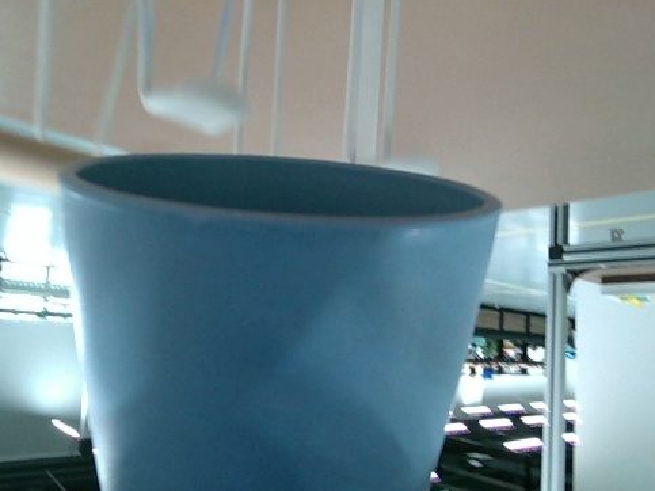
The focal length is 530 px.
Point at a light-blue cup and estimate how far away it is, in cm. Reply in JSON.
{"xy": [278, 305], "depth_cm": 7.6}
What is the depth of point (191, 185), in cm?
12.6
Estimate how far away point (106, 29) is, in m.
0.37
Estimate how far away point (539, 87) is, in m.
0.40
